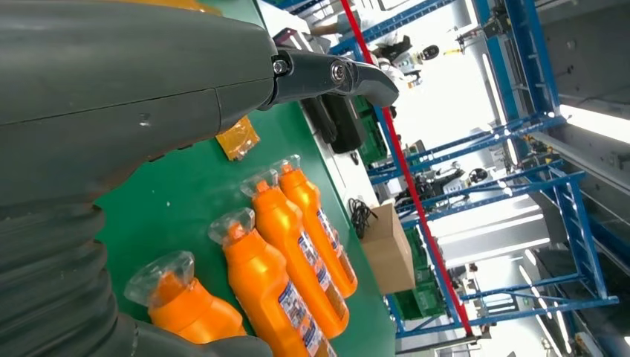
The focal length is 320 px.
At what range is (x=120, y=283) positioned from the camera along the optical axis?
0.999 feet

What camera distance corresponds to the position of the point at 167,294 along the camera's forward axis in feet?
0.93
